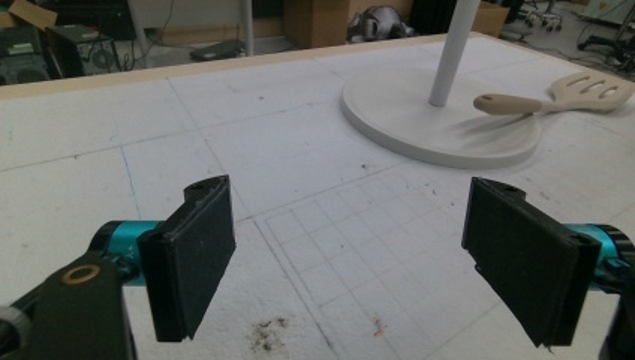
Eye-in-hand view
Depth of pixel 195,32 minus depth of pixel 153,257? (Unit: centimetres) No need to be exact.
Answer: 212
How far into the scene is pixel 240,261, counting from the camera? (Unit: centimetres) No need to be exact.
Answer: 19
Is pixel 496,305 in excess of 39 centimetres from the lens? Answer yes or no.
Answer: No.
Does pixel 580,26 or pixel 50,233 sit farther from the camera?
Answer: pixel 580,26
I'd like the distance from the camera to pixel 385,137. (Unit: centimetres) No need to be exact.
Answer: 29
How far is pixel 195,32 away from pixel 153,257? (Unit: centimetres) No need to be exact.
Answer: 248
